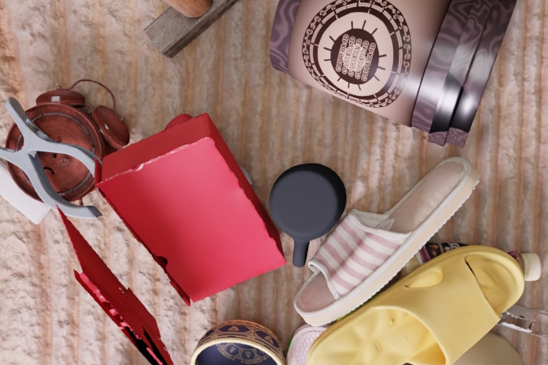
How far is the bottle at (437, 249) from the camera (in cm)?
84.9
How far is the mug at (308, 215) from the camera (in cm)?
84.3
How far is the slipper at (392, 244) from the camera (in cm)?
83.7
